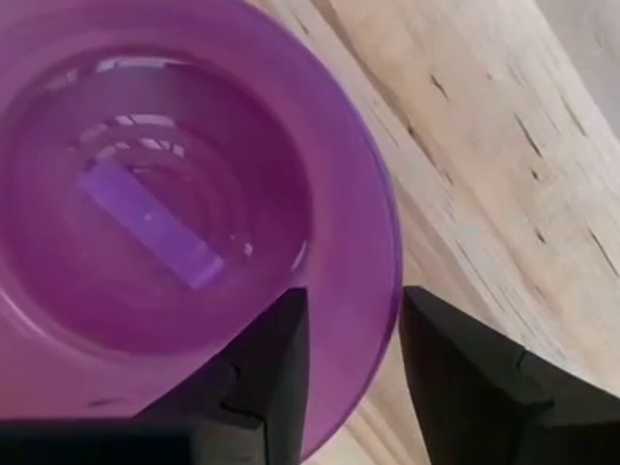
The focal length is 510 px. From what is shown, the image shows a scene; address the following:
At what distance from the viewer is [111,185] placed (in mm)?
144

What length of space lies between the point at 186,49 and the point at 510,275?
0.388ft

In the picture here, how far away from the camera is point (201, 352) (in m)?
0.16

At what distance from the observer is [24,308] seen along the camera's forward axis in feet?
0.50

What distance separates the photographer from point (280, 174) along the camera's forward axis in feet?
0.48

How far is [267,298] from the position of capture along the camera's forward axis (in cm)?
15.6

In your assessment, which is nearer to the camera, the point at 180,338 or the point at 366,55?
the point at 366,55

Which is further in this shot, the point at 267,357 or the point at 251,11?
the point at 251,11

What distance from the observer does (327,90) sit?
13.8 centimetres

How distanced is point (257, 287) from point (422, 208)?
5.5 centimetres

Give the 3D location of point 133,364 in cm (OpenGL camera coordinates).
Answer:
(-5.5, -4.1, -15.9)

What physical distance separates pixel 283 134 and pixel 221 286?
4.9 centimetres

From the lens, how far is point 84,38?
0.13m

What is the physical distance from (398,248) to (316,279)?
26 mm

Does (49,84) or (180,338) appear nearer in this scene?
(49,84)

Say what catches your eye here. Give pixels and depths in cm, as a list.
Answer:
- purple bowl [153,358]: 15.9 cm

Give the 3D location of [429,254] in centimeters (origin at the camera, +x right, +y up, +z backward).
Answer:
(3.7, -0.7, -15.8)

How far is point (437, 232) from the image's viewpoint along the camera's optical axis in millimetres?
156
